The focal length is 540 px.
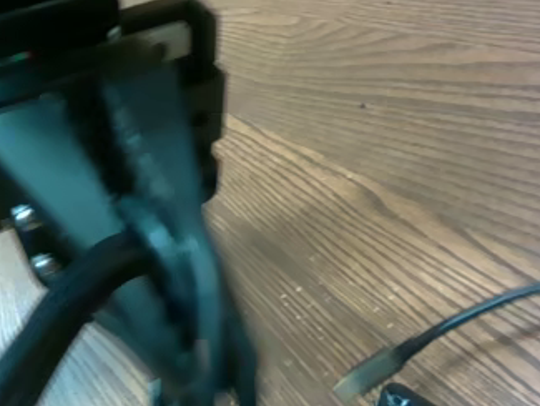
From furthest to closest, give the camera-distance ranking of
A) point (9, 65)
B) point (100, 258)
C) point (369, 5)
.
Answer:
point (369, 5) → point (9, 65) → point (100, 258)

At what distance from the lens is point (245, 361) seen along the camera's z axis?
0.097m

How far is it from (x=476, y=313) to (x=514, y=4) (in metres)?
0.238

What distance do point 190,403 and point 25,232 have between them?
70mm

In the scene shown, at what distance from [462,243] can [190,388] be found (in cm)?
24.6

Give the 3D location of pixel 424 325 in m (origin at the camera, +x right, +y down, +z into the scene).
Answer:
(0.077, 0.063, 0.295)

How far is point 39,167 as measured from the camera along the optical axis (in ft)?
0.373

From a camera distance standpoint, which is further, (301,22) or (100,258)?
(301,22)

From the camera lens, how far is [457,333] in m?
0.284

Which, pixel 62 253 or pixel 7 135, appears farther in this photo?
pixel 62 253

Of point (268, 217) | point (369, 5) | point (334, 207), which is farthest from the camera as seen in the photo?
point (369, 5)

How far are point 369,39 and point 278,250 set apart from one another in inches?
8.18

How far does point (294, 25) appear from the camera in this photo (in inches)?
21.74

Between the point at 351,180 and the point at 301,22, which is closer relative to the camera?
the point at 351,180

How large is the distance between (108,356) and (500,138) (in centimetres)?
30.2

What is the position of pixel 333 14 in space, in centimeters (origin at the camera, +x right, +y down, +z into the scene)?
(5.6, -17.7, 52.7)

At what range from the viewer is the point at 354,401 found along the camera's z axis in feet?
0.938

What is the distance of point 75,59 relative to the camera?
134 millimetres

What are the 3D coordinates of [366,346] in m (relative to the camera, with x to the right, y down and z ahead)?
(0.050, 0.077, 0.303)

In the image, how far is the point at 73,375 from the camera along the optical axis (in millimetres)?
402

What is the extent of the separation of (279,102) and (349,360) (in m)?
0.253

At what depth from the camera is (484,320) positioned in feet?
0.926

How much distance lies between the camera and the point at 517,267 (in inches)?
11.46
